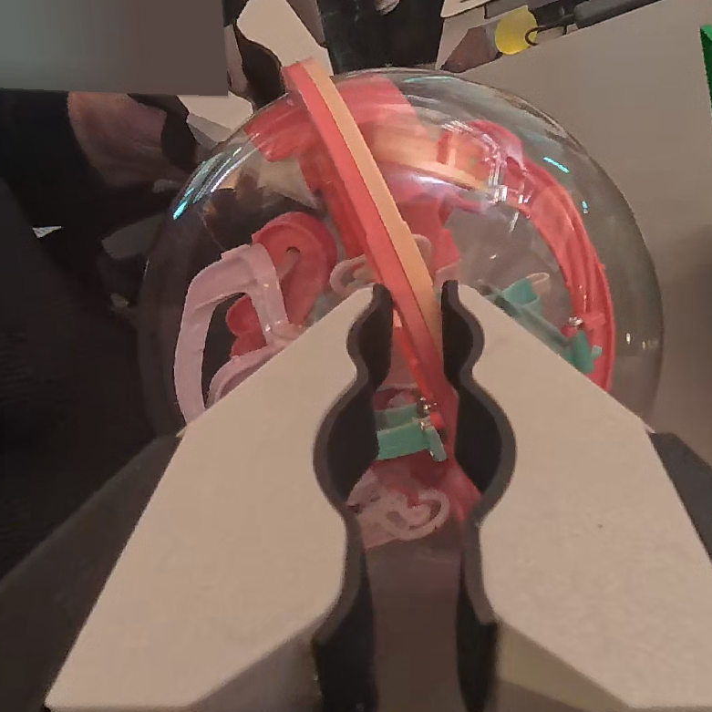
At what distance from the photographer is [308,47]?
30.8cm

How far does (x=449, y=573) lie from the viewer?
0.262 meters

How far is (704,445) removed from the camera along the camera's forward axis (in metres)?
0.259

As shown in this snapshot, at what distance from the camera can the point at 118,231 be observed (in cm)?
45.7
